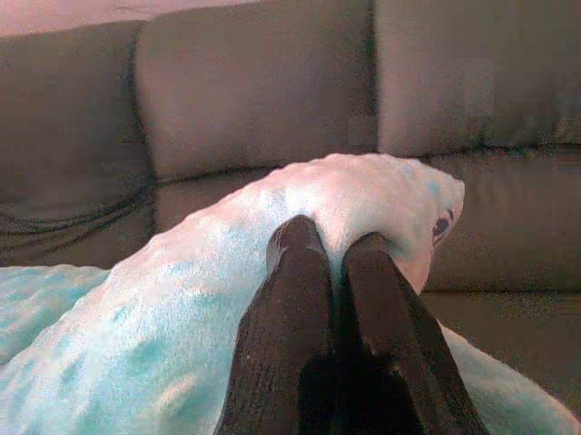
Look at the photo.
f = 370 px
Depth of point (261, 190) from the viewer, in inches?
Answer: The depth of point (261, 190) is 5.3 inches.
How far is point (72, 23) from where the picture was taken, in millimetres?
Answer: Point (72, 23) has a depth from the camera of 913 millimetres.
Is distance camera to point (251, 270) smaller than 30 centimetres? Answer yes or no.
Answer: yes
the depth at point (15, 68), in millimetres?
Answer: The distance from the camera to point (15, 68) is 820 millimetres.
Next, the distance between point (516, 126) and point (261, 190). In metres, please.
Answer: The Euclidean distance from point (516, 126) to point (261, 190) measures 0.674 metres.
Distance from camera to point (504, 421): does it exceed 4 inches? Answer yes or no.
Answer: no
